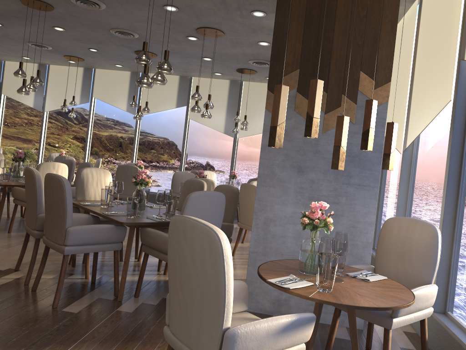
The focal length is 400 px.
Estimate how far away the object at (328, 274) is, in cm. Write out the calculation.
Opposite edges: (328, 252), (326, 292)
Actual size ≈ 19.8 cm
Size in pixels = √((328 − 326)² + (292 − 252)²) = 40 px
Depth = focal length × actual size ÷ size in pixels = 400 × 19.8 ÷ 40 = 198.0 cm
